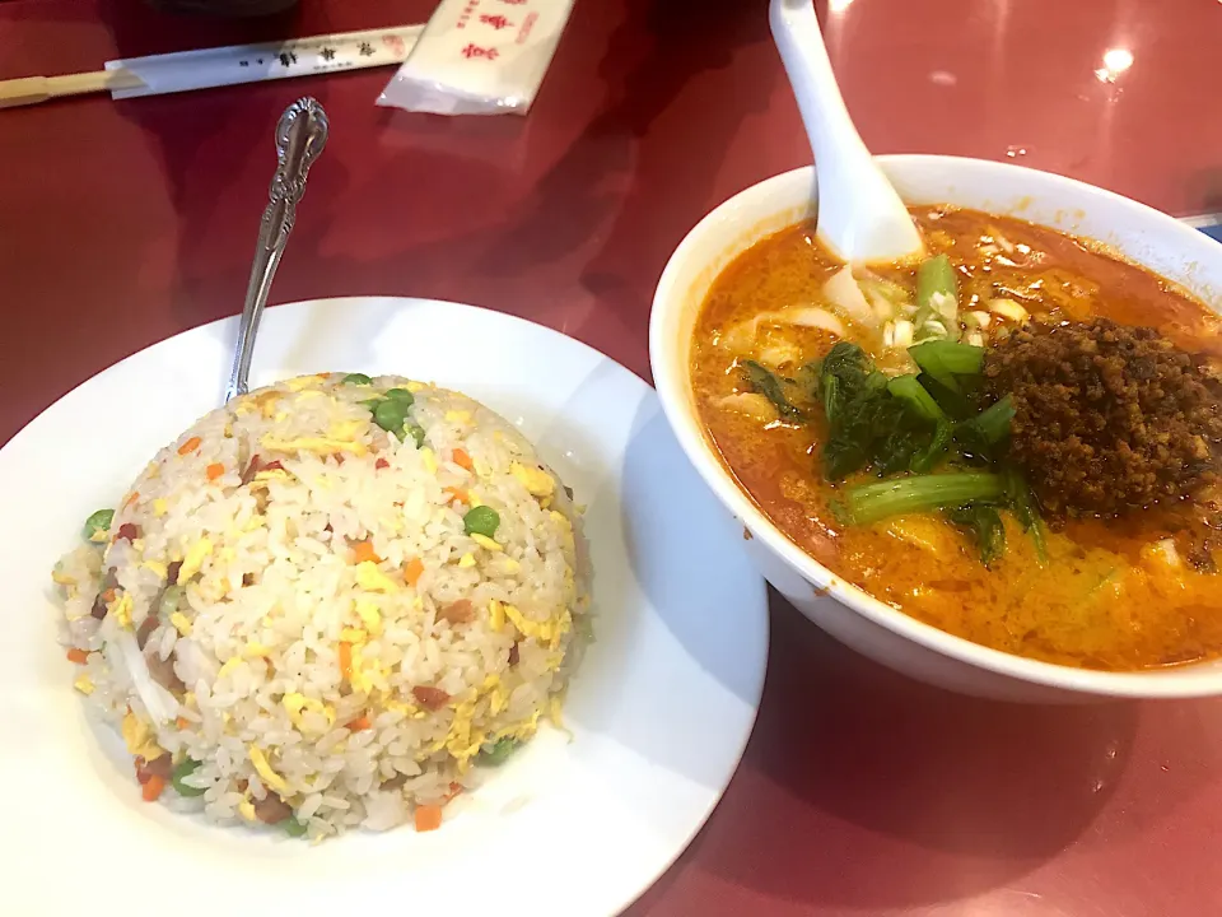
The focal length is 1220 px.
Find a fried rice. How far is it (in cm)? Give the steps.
Position in the image: (329, 606)
Endpoints: (77, 679), (581, 530)
Size in pixels = √((581 - 77)² + (679 - 530)²) = 526 px
Physical size ≈ 14.9 cm
Depth = focal length · physical size / size in pixels = 1220 · 14.9 / 526 = 34.6 cm
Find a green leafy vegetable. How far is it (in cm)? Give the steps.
Position in the image: (917, 494)
Endpoints: (838, 507), (1002, 482)
Size in pixels = √((1002 - 838)² + (507 - 482)²) = 166 px
Physical size ≈ 4.3 cm
Depth = focal length · physical size / size in pixels = 1220 · 4.3 / 166 = 31.6 cm
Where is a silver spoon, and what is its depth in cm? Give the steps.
Position in the image: (276, 223)
Endpoints: (228, 399), (309, 98)
Size in pixels = √((309 - 228)² + (399 - 98)²) = 312 px
Physical size ≈ 10.8 cm
Depth = focal length · physical size / size in pixels = 1220 · 10.8 / 312 = 42.2 cm
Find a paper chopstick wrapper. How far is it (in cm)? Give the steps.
Position in the image: (266, 61)
Endpoints: (111, 92), (416, 38)
Size in pixels = √((416 - 111)² + (92 - 38)²) = 310 px
Physical size ≈ 14.3 cm
Depth = focal length · physical size / size in pixels = 1220 · 14.3 / 310 = 56.3 cm
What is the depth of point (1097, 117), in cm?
56.3
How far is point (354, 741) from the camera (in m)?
0.33
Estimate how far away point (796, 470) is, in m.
0.33
